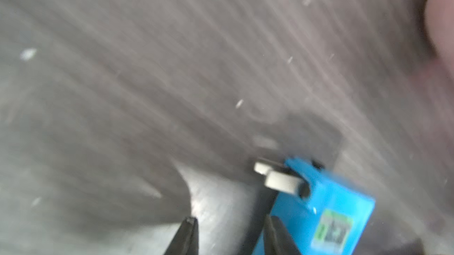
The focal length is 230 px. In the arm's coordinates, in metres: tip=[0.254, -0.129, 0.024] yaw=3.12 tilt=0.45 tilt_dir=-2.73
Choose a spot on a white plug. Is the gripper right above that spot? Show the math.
White plug: pixel (277, 181)
Going straight down, the gripper lands at: (219, 213)
Error right in the picture ~ 0.020 m
Error up in the picture ~ 0.019 m
Picture right, in the arm's axes = (cos(yaw), sin(yaw)) = (cos(3.12), sin(3.12)) = (-1.000, 0.022)
Picture up, in the arm's axes = (-sin(yaw), cos(yaw)) = (-0.022, -1.000)
Move = error right * picture right + error up * picture up = 0.020 * (-1.000, 0.022) + 0.019 * (-0.022, -1.000) = (-0.020, -0.019) m
Target = tip + move = (0.254, -0.129) + (-0.020, -0.019) = (0.234, -0.148) m
Distance to move = sqrt((-0.020)**2 + (-0.019)**2) = 0.028 m
Lined up (within 0.02 m)? 0.028 >= 0.02, so no
